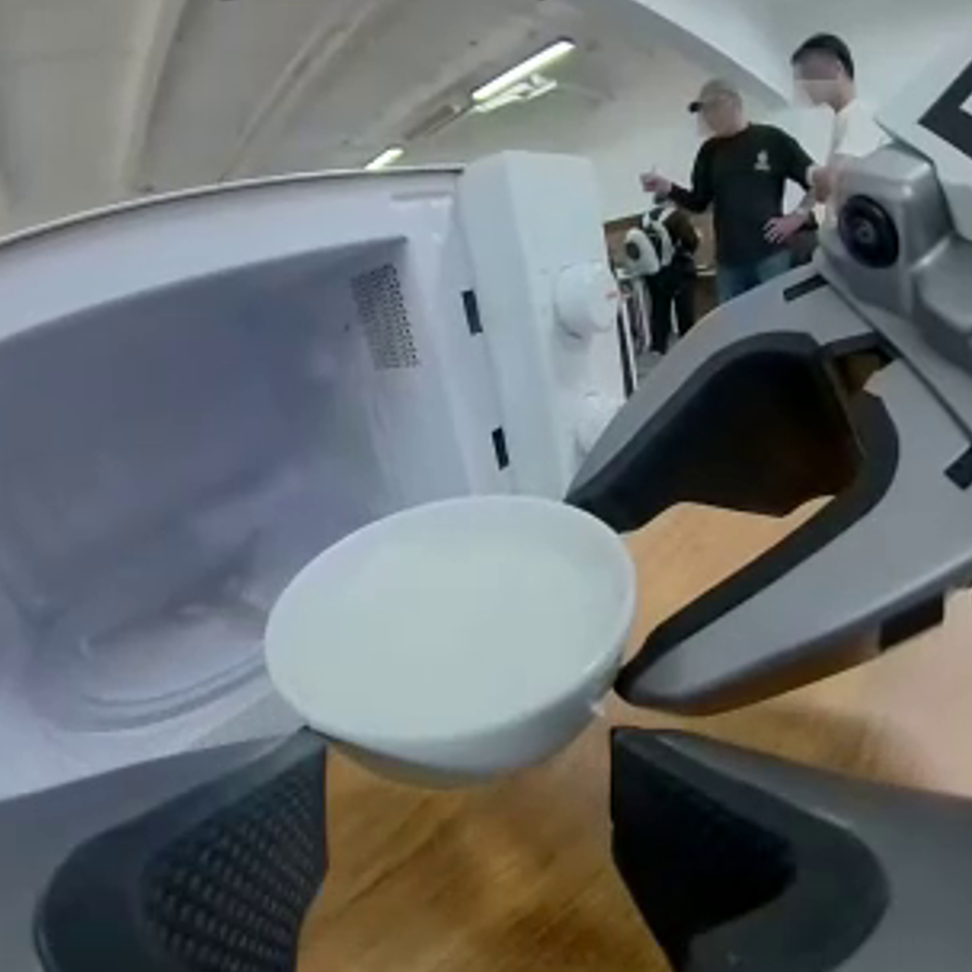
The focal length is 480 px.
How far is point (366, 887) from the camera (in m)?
0.162
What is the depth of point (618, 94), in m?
3.742
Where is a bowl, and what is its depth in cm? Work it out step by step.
Location: (452, 628)
Edge pixels: (266, 637), (628, 637)
Size in pixels = 628 - 266 = 362 px
Real size ≈ 8.6 cm
Depth = focal length * real size / size in pixels = 480 * 8.6 / 362 = 11.4 cm
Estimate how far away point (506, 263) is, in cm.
23.4
